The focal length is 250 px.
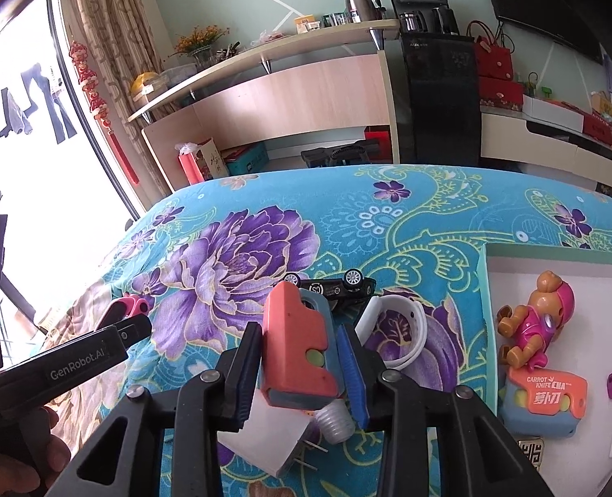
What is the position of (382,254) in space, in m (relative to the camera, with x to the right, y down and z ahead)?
(0.067, 0.004, 0.213)

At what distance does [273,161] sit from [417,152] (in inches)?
39.03

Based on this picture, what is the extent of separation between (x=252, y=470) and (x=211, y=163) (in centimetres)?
141.5

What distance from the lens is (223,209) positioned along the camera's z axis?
0.354 m

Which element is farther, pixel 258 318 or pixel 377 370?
pixel 258 318

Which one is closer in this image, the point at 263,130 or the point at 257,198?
the point at 257,198

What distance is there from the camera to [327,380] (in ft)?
0.317

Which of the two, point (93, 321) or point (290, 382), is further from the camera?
point (93, 321)

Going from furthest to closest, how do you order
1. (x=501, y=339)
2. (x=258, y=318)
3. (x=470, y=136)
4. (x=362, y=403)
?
(x=470, y=136) > (x=258, y=318) > (x=501, y=339) > (x=362, y=403)

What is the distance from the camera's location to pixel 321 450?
0.110 metres

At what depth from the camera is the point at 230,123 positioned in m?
1.398

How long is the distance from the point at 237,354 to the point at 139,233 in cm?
40.5

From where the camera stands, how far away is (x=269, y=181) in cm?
38.1

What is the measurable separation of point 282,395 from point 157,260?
0.929 ft

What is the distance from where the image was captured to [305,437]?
0.107 metres

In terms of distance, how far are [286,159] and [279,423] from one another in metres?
1.692

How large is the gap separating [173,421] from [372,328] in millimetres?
117

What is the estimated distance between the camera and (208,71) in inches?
30.15

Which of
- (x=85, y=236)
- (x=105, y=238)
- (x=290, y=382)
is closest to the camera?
(x=290, y=382)

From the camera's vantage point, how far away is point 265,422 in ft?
0.356

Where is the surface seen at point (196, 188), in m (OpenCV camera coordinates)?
(-0.212, -0.119, 0.447)

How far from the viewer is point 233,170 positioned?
143.7cm

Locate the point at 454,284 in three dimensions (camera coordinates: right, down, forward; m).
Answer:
(0.119, 0.027, 0.174)
